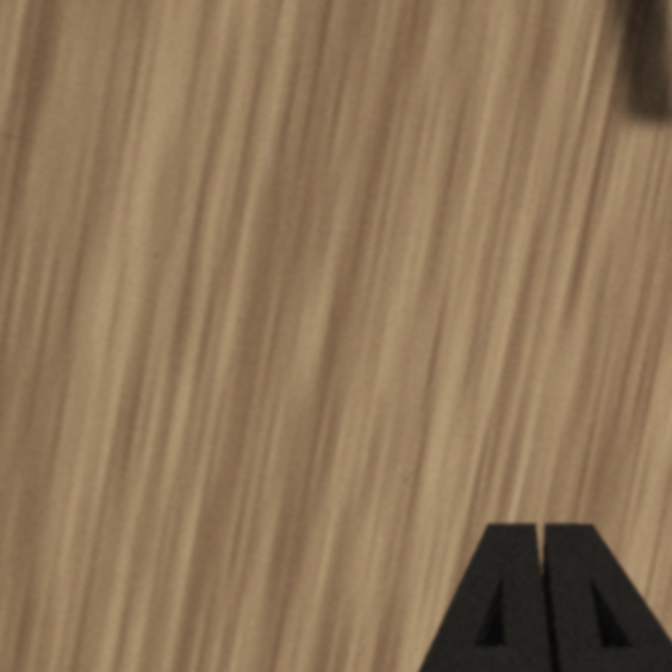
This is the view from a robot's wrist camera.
What's the horizontal offset of the point at <202, 581> from the tool tip in this view? Report lengths in m. Use a full sentence.
The left-right offset of the point at <202, 581> with respect to the end effector is 0.062 m left.
The point at <16, 271> sits on which side of the fingers, left or right? Use a full sentence.
From the hand's current position, the point at <16, 271> is to the left.
Robot self-check: advance 0.04 m in gripper direction; still short of the point at <16, 271>?
yes
Given the gripper's current pointing direction, how far ahead of the fingertips is the point at <202, 581>? Report lengths in m. Use a full sentence.
Moving straight along its axis, the tool tip reaches the level of the point at <202, 581> after 0.084 m.
